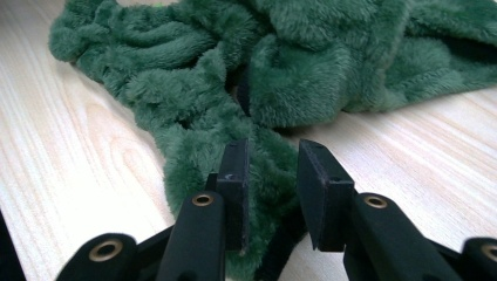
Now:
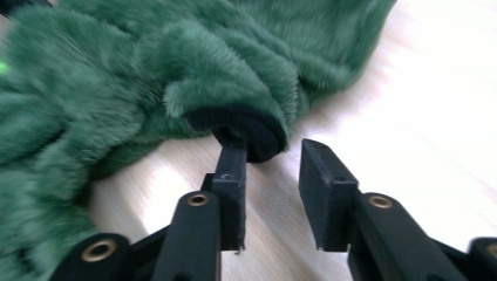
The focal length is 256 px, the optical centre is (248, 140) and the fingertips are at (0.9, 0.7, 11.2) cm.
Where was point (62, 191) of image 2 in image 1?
[219, 71]
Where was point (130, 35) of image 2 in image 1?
out of view
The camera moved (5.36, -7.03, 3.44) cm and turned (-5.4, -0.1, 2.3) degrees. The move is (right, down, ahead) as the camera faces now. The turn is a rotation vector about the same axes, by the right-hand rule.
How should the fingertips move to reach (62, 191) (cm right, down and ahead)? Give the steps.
Match in image 1: (219, 71)
Lens distortion: small
Without the rotation = (219, 71) rotated by (5.4, 0.1, -2.3) degrees = (215, 46)
Disparity in x = 215 − 62 = 153 px
Pixels from centre = 215 − 248 = -33 px
Depth = (focal length × move right − pixels from centre × move ahead) ÷ disparity = (256 × 5.36 − (-33) × 3.44) ÷ 153 = (1372.16 − (-113.52)) ÷ 153 = 1485.68 ÷ 153 = 9.7 cm
Right of the camera = (x − centre x) × depth ÷ focal length = (62 − 248) × 9.7 ÷ 256 = -7.0 cm
Down from the camera = (y − centre y) × depth ÷ focal length = (191 − 140) × 9.7 ÷ 256 = 1.9 cm
From the fingertips = (right, down, depth) − fingertips = (-7.0, 1.9, 9.7) − (0.9, 0.7, 11.2) = (-7.9, 1.2, -1.5) cm
Would the fingertips close on that exact spot? no
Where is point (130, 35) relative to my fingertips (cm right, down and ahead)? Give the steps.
Match in image 1: out of view, so can't triangulate
Depth ≈ 10.8 cm
Right of the camera = (x − centre x) × depth ÷ focal length = (130 − 248) × 10.8 ÷ 256 = -5.0 cm
Down from the camera = (y − centre y) × depth ÷ focal length = (35 − 140) × 10.8 ÷ 256 = -4.4 cm
From the fingertips = (right, down, depth) − fingertips = (-5.0, -4.4, 10.8) − (0.9, 0.7, 11.2) = (-5.9, -5.1, -0.4) cm
Would the fingertips close on that exact spot? no
